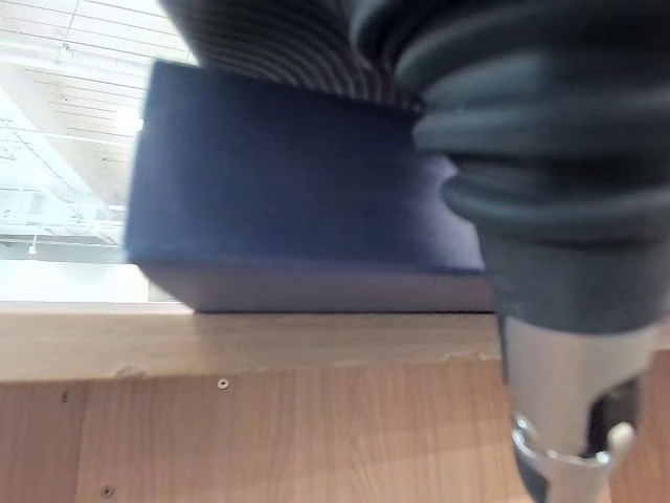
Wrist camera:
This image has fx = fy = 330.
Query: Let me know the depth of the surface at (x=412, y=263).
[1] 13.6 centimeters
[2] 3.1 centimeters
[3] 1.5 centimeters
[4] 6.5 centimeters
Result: 4
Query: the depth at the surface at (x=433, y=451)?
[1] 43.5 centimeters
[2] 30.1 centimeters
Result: 1
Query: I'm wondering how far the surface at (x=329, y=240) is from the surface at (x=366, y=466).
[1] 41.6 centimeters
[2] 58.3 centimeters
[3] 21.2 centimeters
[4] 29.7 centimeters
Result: 1
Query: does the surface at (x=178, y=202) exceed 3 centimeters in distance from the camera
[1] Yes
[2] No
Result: 1
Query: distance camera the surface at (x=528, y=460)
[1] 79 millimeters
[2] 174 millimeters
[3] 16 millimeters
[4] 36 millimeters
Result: 1
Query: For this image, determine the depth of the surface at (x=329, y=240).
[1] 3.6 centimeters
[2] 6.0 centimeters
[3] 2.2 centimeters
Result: 2
